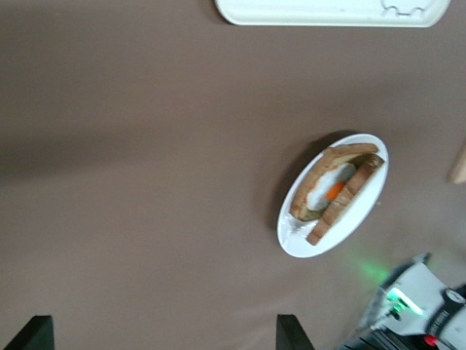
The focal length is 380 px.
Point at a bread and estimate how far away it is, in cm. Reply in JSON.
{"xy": [335, 210], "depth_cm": 51.9}
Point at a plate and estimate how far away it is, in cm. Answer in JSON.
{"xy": [294, 231], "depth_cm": 59.8}
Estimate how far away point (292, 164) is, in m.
0.544
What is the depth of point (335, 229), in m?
0.631
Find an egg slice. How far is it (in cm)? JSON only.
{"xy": [339, 175], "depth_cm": 53.0}
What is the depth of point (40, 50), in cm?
31.1
